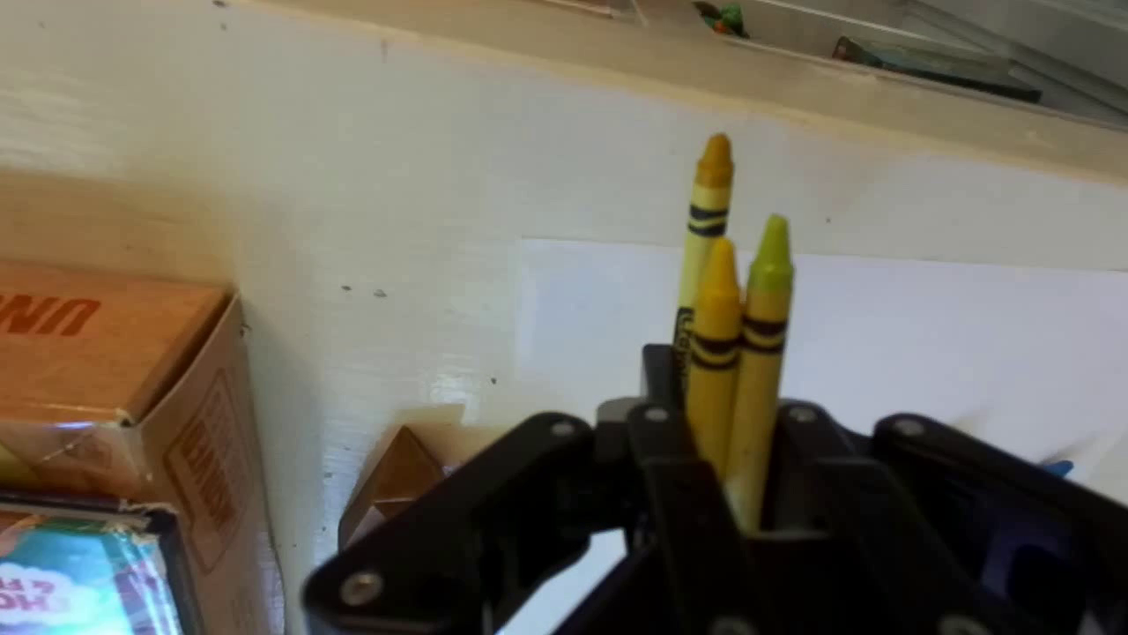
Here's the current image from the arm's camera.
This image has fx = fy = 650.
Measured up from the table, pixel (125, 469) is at 0.05 metres.
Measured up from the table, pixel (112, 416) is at 0.05 metres.
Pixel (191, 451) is 0.04 metres above the table.
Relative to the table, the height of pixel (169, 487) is 0.05 metres.
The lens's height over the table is 0.15 metres.
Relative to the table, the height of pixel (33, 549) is 0.06 metres.
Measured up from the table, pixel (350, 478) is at 0.00 metres.
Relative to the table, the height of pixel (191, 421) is 0.04 metres.
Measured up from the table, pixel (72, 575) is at 0.06 metres.
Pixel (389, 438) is 0.00 metres above the table.
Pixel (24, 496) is 0.06 metres above the table.
